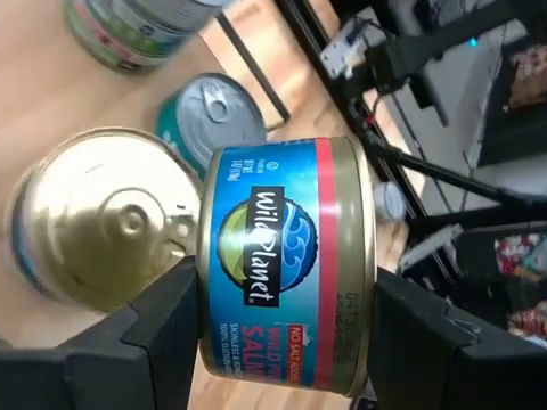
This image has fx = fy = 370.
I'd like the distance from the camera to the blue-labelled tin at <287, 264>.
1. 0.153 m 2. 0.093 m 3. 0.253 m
2
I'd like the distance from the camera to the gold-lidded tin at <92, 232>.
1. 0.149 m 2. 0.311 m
1
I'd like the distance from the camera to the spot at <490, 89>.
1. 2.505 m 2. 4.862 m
2
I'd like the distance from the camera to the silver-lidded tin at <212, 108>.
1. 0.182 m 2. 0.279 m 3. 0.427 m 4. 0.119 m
2
